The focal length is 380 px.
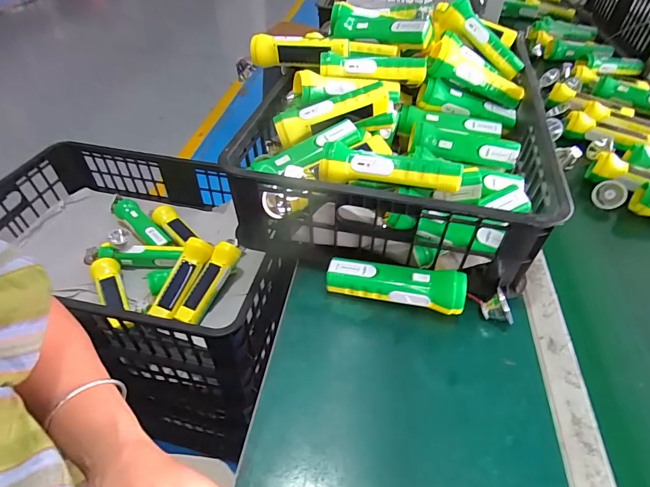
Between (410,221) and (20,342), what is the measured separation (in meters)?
0.37

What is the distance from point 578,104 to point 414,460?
0.81 m

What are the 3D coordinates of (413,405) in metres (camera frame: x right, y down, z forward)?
(0.089, 0.164, 0.385)

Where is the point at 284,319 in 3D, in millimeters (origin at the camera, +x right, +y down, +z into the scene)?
(-49, 92, 459)

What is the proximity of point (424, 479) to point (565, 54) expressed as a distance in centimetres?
117.6

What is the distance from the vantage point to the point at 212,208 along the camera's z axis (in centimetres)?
91.2

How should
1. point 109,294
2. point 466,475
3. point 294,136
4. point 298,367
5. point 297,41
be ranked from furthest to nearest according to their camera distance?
1. point 109,294
2. point 297,41
3. point 294,136
4. point 298,367
5. point 466,475

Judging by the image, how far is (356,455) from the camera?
35.5cm

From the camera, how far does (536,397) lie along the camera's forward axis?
39.4 centimetres

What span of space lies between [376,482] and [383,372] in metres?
0.10

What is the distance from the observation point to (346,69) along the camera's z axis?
23.25 inches

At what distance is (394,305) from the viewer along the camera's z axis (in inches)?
18.42

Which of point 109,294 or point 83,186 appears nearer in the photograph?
point 109,294

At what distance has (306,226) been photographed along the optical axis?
491mm

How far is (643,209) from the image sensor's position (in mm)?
592

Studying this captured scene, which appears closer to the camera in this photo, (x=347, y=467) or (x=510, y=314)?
(x=347, y=467)

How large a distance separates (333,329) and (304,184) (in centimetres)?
17.3

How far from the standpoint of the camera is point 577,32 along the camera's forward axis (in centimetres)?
115.5

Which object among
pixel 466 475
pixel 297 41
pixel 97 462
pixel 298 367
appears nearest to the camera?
pixel 97 462

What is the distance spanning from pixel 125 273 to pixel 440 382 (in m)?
0.66

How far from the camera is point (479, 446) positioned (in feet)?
1.19

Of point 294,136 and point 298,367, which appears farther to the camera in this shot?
point 294,136

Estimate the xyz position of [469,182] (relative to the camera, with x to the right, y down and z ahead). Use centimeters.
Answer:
(17.8, -7.5, 46.8)
